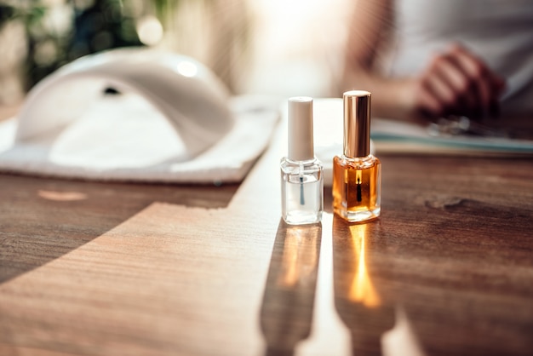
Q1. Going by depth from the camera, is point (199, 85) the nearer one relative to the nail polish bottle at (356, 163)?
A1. No.

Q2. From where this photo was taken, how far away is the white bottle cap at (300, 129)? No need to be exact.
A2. 0.39 metres.

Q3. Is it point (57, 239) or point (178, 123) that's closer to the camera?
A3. Point (57, 239).

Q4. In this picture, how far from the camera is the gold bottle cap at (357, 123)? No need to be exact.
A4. 0.39 metres.

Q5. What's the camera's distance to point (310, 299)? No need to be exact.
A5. 0.33 metres.

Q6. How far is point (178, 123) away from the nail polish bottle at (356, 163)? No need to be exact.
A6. 0.17 metres.

